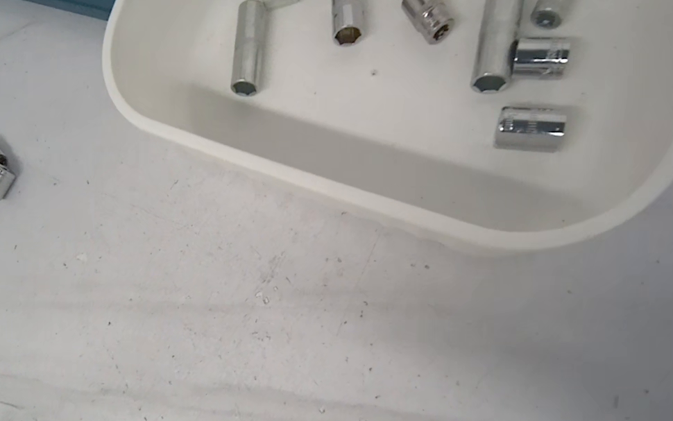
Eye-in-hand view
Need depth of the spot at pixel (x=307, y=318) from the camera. about 244 millimetres
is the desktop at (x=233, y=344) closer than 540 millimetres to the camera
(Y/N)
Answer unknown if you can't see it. Y
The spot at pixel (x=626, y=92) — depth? about 252 millimetres
